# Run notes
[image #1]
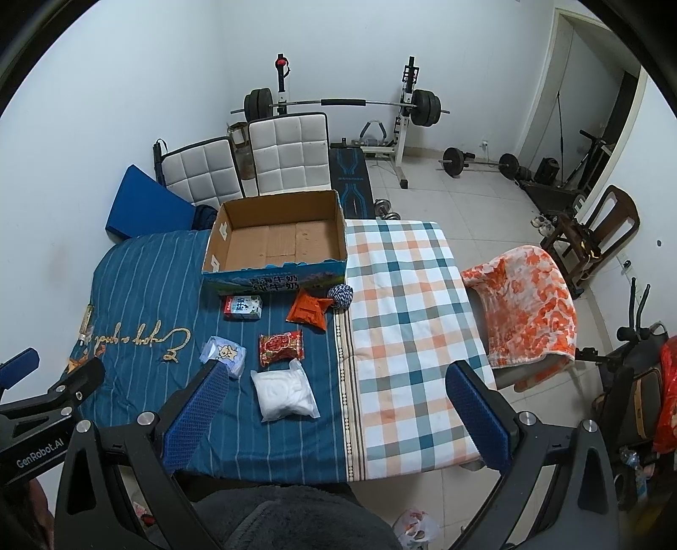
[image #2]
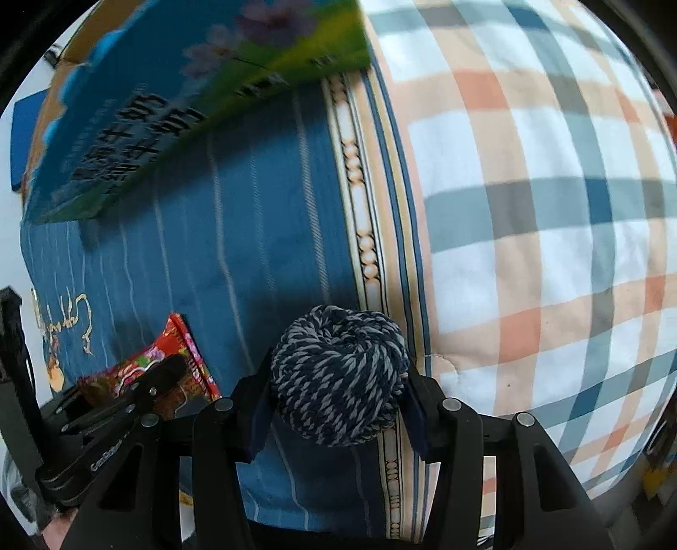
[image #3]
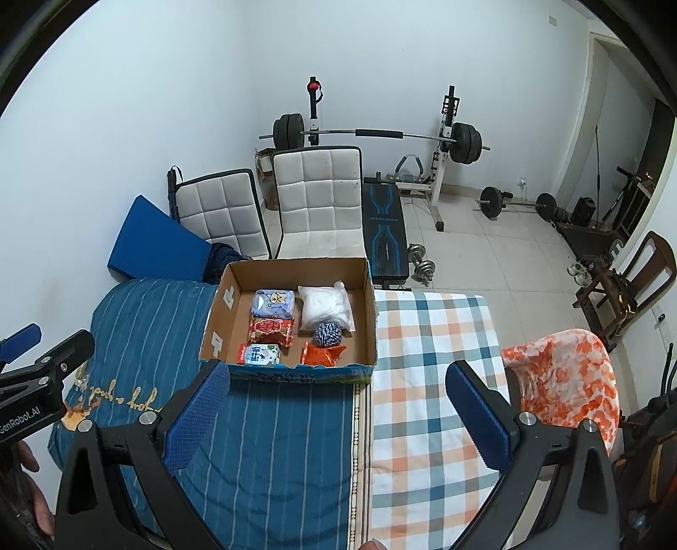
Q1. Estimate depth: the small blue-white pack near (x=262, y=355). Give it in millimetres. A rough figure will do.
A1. 516mm

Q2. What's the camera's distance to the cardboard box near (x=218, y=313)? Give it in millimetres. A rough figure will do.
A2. 532mm

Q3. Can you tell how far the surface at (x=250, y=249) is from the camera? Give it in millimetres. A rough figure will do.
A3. 1165mm

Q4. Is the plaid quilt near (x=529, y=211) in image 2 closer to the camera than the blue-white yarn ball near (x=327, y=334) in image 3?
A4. yes

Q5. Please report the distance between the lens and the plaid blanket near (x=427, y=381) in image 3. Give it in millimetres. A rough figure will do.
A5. 498mm

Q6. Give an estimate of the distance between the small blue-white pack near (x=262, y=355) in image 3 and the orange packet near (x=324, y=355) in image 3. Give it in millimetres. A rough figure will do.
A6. 132mm

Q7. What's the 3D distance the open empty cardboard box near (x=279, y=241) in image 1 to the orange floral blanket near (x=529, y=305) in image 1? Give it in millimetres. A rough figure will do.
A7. 749mm

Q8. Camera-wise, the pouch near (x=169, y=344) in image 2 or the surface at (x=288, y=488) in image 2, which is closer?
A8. the pouch near (x=169, y=344) in image 2

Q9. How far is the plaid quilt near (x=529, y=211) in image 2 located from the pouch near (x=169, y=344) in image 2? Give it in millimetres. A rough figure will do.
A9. 249mm

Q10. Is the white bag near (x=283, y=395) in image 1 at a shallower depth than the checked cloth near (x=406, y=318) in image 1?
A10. yes

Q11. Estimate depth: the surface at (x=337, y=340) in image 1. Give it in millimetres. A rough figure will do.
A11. 572mm

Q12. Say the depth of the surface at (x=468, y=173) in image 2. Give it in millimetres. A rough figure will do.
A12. 112mm

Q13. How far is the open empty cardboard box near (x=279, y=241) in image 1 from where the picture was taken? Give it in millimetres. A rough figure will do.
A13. 723mm

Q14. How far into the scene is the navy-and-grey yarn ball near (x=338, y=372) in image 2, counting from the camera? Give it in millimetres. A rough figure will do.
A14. 82mm

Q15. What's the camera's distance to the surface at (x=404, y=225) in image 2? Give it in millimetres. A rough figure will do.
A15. 127mm

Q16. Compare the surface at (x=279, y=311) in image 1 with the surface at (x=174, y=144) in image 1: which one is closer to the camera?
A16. the surface at (x=279, y=311) in image 1

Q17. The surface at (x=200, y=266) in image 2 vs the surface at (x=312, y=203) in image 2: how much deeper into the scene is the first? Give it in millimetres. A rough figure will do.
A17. 28mm

